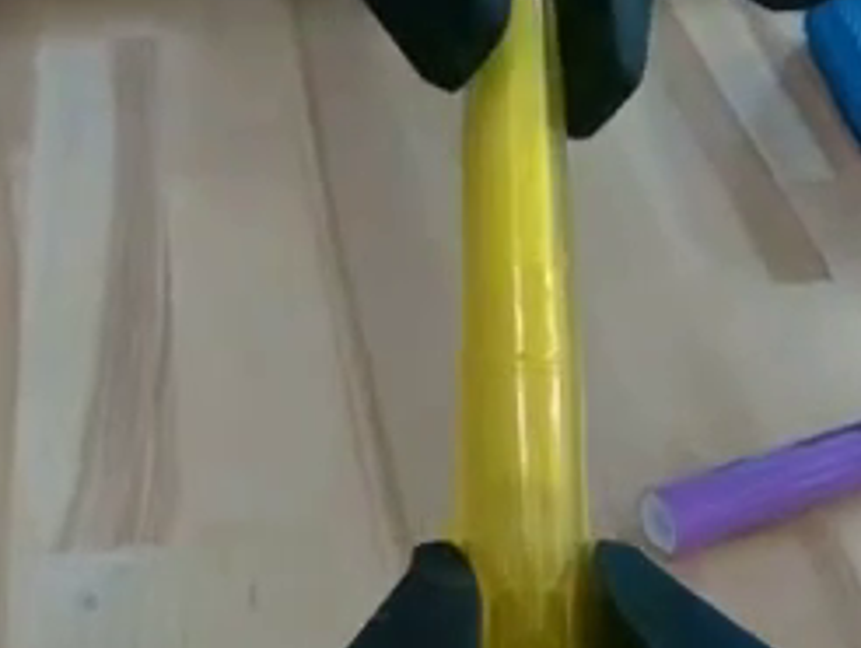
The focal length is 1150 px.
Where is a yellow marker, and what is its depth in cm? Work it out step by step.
Position in the image: (523, 467)
Opposite edges: (464, 368), (576, 362)
Span in the image = sqrt((576 - 464)^2 + (368 - 362)^2) = 112 px
Physical span ≈ 1.1 cm
Depth = focal length * physical span / span in the image = 1150 * 1.1 / 112 = 11.3 cm
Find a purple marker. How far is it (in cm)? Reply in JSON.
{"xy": [740, 495], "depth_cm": 30.3}
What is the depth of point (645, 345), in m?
0.359
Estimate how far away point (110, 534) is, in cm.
29.4
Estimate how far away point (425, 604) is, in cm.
8.9
